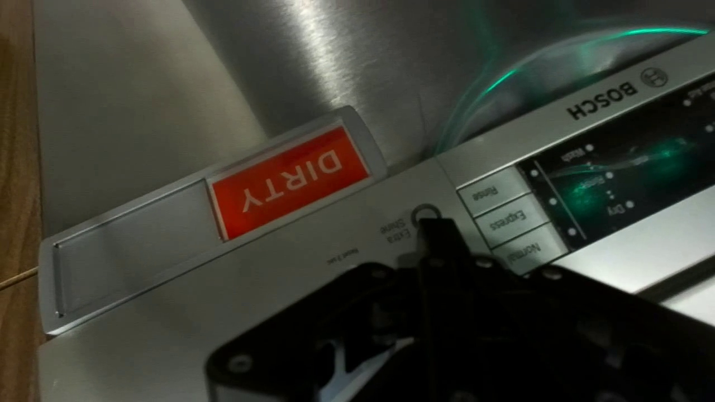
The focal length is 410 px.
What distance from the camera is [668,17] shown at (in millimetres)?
224

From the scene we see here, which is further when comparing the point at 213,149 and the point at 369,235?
the point at 213,149

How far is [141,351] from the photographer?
0.582ft

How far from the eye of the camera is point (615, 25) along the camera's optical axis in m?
0.226

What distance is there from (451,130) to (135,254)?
16.8cm

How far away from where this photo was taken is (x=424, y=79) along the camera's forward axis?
0.228 meters

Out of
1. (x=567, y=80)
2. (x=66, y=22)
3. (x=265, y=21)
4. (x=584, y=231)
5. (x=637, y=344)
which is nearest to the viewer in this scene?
(x=637, y=344)

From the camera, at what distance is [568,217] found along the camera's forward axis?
176 mm

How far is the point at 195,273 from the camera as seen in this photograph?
7.41 inches

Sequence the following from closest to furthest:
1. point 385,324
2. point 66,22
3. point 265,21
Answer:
point 385,324 < point 265,21 < point 66,22

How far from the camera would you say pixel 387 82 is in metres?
0.231

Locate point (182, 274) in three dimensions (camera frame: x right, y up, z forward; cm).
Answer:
(-8.2, -3.3, 19.0)

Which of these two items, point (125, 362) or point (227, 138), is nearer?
point (125, 362)

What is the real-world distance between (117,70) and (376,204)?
0.205 metres

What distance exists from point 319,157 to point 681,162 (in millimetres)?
165

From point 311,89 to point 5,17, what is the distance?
0.315m

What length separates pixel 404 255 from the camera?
0.176 meters

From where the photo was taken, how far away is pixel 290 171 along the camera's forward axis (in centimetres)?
20.9

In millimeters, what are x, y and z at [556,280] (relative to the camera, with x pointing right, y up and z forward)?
(56, -22, 117)

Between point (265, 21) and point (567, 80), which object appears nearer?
point (567, 80)

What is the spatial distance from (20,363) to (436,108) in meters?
0.253

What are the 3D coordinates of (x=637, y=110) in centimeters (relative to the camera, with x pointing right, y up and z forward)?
(12.8, 4.2, 18.9)

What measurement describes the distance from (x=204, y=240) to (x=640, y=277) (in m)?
0.192
